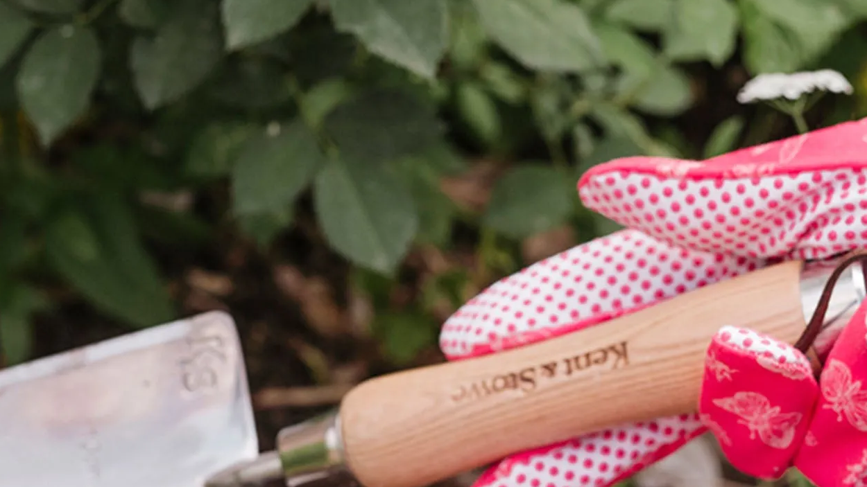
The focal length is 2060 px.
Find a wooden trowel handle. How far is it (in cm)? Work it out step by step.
Location: (554, 385)
Opposite edges: (349, 453), (801, 304)
Size in pixels = sqrt((801 - 349)**2 + (453 - 304)**2) = 476 px
Physical size ~ 13.3 cm
Depth = focal length * physical size / size in pixels = 2060 * 13.3 / 476 = 57.6 cm
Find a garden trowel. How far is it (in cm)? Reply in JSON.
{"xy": [187, 463], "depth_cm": 63.8}
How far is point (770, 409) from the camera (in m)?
0.546
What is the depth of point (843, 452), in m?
0.557
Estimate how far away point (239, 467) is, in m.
0.633
